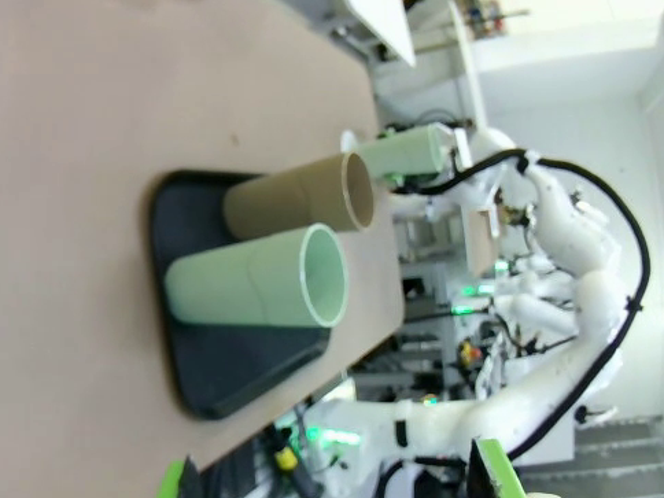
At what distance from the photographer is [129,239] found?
432mm

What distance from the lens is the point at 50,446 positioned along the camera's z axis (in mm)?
320

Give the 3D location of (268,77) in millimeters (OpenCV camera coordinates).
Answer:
(-90, -251, 697)

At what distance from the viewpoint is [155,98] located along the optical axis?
1.577ft

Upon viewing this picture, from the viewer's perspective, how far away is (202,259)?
0.448m

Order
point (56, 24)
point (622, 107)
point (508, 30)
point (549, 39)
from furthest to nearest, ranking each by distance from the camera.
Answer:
point (622, 107) > point (508, 30) > point (549, 39) > point (56, 24)

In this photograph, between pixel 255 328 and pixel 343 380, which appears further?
pixel 343 380

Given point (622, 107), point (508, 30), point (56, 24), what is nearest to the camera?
point (56, 24)

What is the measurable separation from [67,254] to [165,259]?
0.113 metres

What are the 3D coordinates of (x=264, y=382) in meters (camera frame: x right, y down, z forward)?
(-0.081, 0.161, 0.588)

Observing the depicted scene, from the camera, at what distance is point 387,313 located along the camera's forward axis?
3.357 ft

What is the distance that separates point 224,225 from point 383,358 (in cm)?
242.2

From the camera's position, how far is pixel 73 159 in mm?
381

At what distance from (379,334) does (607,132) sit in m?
4.157

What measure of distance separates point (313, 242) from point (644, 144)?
4679 millimetres

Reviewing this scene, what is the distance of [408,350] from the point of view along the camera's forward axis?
9.274 ft

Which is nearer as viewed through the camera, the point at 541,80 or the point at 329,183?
the point at 329,183

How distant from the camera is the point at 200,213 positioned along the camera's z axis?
528 millimetres

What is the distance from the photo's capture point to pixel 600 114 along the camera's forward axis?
407.2cm

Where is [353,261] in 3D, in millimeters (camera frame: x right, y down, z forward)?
(38, 22, 892)

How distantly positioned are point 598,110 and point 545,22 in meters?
1.099

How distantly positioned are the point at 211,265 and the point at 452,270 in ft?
6.695

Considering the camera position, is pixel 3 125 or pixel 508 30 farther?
pixel 508 30
